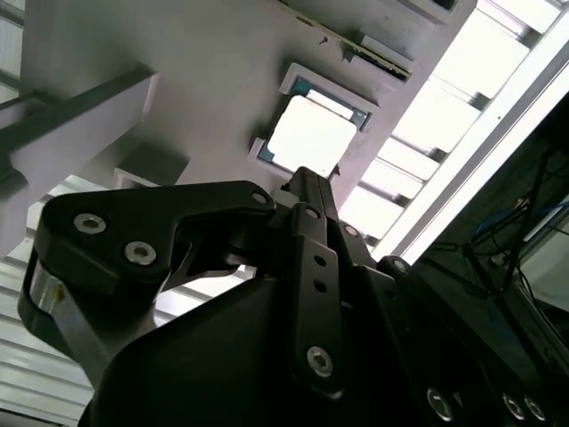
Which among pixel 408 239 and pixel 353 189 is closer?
pixel 353 189

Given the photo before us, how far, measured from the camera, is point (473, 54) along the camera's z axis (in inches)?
7.86

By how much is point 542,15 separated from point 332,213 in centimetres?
16.8

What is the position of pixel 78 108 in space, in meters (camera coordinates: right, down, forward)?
(-0.083, -0.042, 0.142)

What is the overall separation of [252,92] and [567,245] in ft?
4.212

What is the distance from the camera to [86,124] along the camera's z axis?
5.75 inches

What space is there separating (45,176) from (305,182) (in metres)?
0.101

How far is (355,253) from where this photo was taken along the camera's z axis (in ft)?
0.384

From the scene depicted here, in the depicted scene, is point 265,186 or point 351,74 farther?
point 265,186

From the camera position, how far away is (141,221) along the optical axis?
0.084m

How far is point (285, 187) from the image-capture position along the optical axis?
6.15 inches

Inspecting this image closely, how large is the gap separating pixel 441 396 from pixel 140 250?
0.224 ft

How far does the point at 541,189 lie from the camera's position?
43.16 inches

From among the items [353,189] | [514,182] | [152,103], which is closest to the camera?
[152,103]

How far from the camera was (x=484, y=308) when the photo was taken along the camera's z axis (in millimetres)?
1450

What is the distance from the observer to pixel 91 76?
0.687ft

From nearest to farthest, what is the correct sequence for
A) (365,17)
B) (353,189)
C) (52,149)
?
1. (52,149)
2. (365,17)
3. (353,189)

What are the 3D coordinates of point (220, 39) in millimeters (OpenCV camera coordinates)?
(-35, -96, 196)

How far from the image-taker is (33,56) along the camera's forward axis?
205 millimetres

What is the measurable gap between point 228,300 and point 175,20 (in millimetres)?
174

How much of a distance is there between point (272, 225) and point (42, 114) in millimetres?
95

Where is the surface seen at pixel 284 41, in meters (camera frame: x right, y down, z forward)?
(0.001, -0.094, 0.195)
